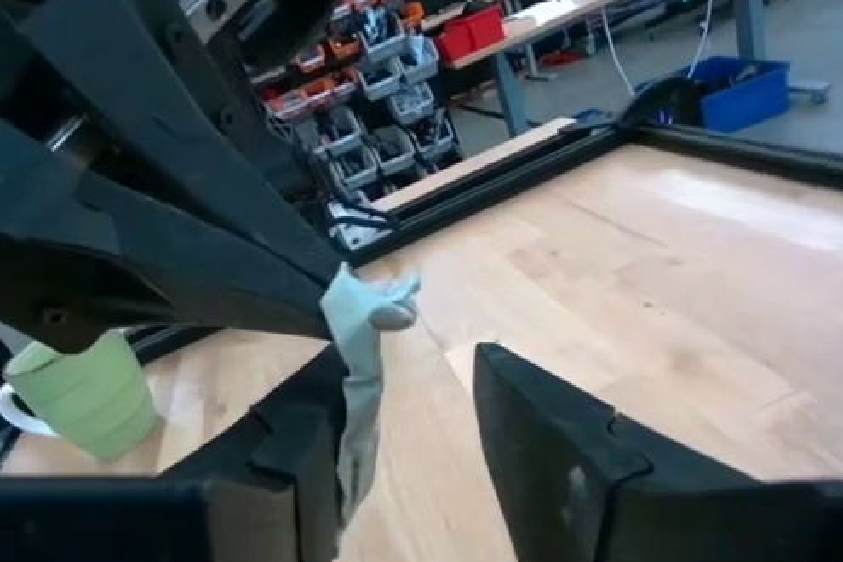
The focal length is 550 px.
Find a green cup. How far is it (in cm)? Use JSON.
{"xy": [84, 389], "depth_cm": 41.9}
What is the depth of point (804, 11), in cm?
322.5
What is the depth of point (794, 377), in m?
0.272
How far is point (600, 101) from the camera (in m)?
2.940
